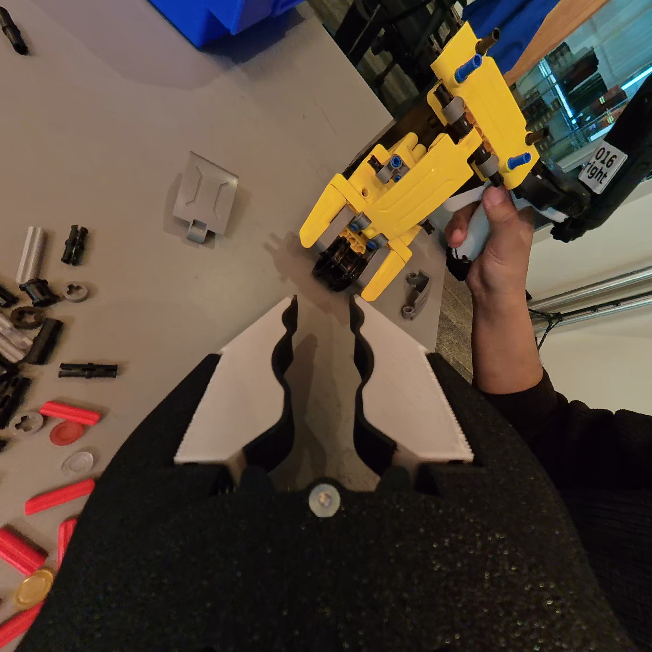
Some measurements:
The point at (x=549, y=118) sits 441 cm from the camera.
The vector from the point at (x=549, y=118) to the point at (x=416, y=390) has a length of 654 cm.
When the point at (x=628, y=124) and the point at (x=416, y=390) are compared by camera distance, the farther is the point at (x=628, y=124).
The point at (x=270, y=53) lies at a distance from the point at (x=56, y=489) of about 32 cm.
